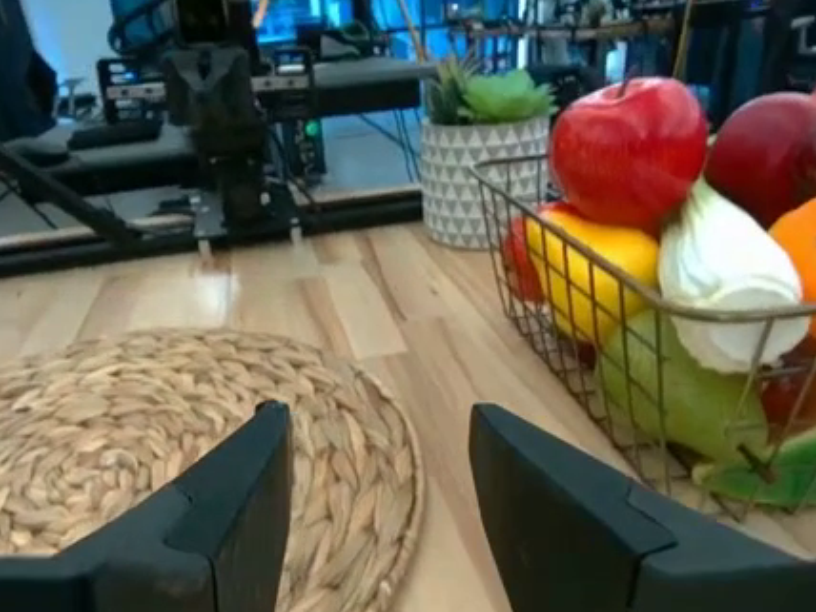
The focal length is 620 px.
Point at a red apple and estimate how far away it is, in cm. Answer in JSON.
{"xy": [630, 138], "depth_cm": 32.6}
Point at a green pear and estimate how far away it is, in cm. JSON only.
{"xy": [714, 424], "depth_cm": 28.1}
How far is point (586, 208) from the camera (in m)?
0.361
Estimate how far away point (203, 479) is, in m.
0.074
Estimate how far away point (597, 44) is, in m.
3.992
